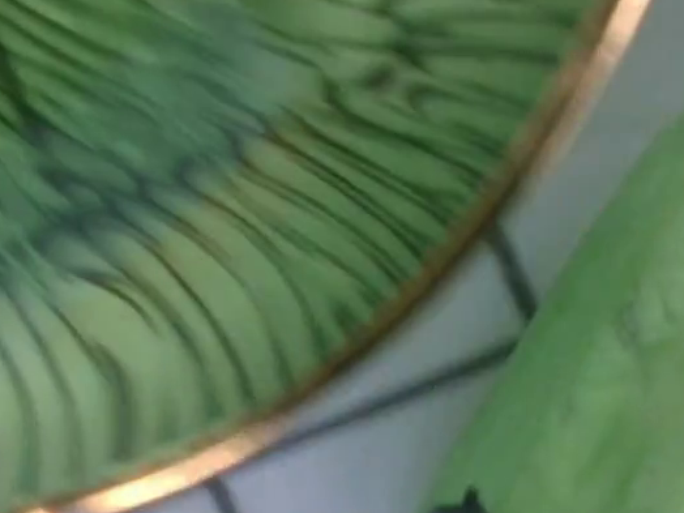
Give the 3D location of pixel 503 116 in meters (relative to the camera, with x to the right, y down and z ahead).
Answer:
(0.016, -0.014, 0.116)

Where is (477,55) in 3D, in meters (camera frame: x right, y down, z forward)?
(0.014, -0.020, 0.120)

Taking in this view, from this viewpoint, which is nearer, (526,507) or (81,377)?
(526,507)

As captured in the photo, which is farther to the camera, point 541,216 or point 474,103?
point 541,216

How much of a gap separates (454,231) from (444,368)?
0.04 m

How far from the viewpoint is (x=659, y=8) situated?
0.14 metres

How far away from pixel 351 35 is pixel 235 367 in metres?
0.04

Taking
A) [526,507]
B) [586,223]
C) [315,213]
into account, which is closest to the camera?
[526,507]

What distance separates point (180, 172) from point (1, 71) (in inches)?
1.13

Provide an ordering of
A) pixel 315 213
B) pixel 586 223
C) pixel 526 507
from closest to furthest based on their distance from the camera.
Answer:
pixel 526 507 → pixel 315 213 → pixel 586 223

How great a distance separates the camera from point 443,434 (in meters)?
0.16

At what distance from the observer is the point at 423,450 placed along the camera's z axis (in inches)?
6.15

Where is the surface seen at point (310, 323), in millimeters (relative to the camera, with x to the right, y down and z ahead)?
(-3, 7, 122)

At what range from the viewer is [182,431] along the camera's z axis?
0.410ft

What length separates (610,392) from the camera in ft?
0.35

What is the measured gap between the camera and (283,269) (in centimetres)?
12.8

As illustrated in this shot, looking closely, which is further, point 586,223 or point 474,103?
point 586,223

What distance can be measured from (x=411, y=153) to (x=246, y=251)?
2.3cm

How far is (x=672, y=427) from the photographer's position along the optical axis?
105 mm

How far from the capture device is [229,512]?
16.0 centimetres

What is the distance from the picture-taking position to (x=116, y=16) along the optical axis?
14.7 cm
